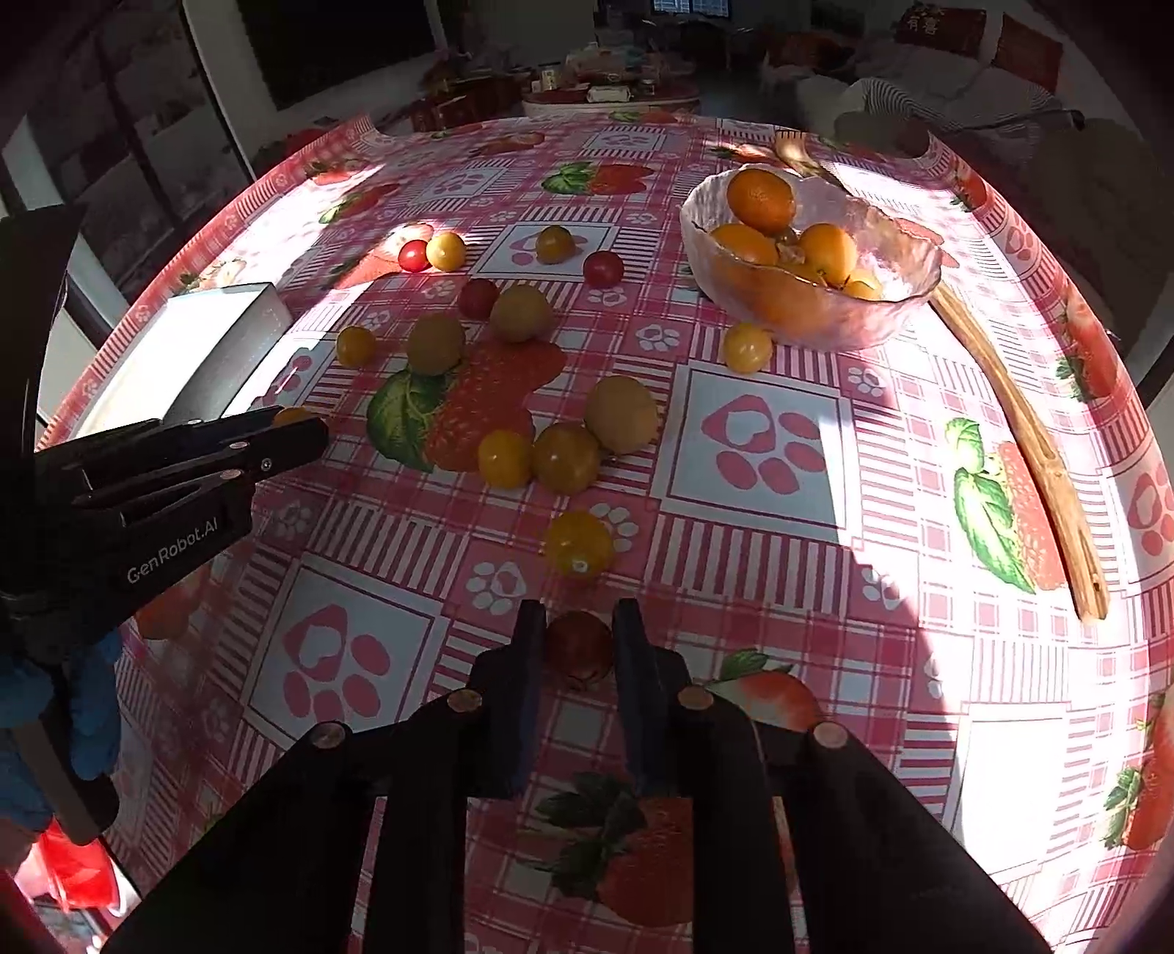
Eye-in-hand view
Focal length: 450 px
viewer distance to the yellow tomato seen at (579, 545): 13 centimeters.
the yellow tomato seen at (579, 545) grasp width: 2 centimeters.
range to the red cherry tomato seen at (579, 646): 11 centimeters.
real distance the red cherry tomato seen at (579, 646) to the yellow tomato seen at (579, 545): 3 centimeters.
